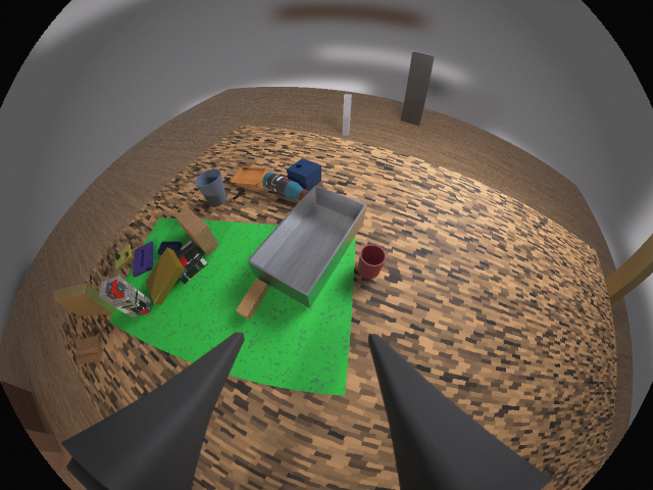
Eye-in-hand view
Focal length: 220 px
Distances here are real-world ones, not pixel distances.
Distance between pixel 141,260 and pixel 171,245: 10.4 cm
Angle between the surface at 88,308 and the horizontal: 90 degrees
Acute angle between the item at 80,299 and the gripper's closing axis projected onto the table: 13 degrees
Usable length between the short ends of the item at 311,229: 22.3 cm
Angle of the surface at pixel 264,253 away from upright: 1 degree
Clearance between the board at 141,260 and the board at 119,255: 1.9 cm
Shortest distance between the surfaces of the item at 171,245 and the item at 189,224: 2.4 cm
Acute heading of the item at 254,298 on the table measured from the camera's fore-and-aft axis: 24 degrees
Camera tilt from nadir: 36 degrees
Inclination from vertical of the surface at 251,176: 89 degrees
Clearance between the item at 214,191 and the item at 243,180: 3.7 cm
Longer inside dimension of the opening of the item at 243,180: 8.4 cm
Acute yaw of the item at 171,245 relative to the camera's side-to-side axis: 0 degrees
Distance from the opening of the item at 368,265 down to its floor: 4.5 cm
